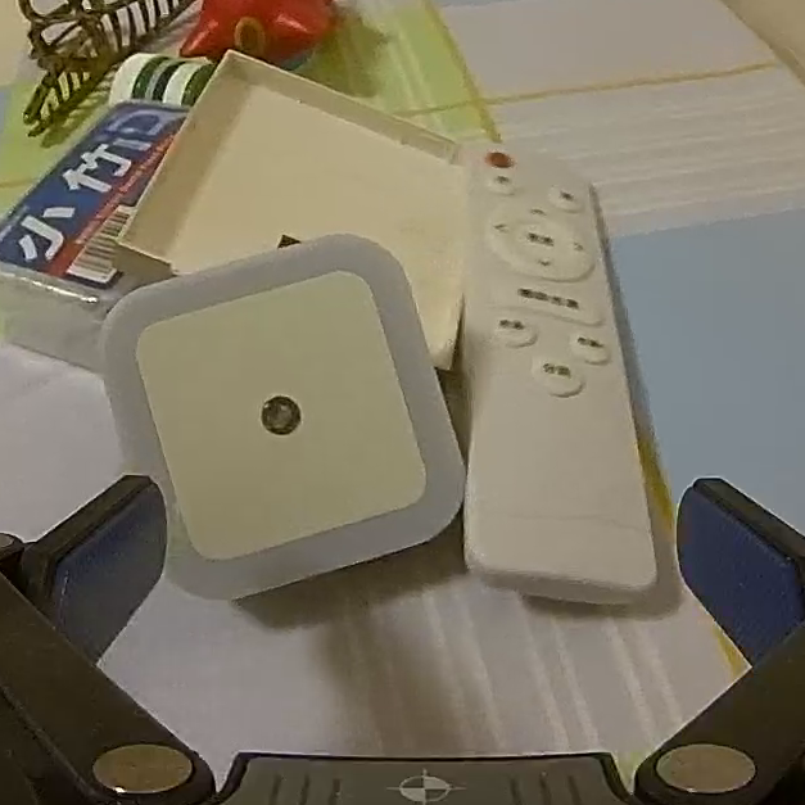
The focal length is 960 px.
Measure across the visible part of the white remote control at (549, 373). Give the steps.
Physical span ~ 3.8 cm
Endpoints: (464, 375), (626, 372)
Span in the image = sqrt((626 - 464)**2 + (375 - 372)**2) = 162 px
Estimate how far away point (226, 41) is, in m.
0.321
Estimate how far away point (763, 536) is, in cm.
10.5
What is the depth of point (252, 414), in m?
0.188
